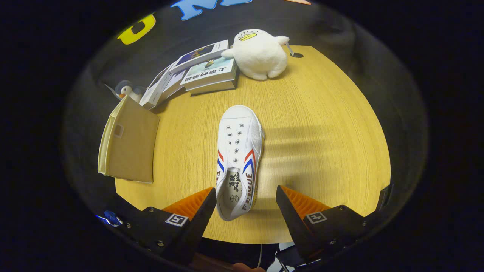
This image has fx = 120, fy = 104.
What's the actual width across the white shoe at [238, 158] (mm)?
70 millimeters.
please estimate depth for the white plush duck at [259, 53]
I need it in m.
0.228 meters.
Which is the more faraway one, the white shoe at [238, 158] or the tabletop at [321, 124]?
The tabletop.
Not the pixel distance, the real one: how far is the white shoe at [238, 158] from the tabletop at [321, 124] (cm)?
19.7 centimeters.
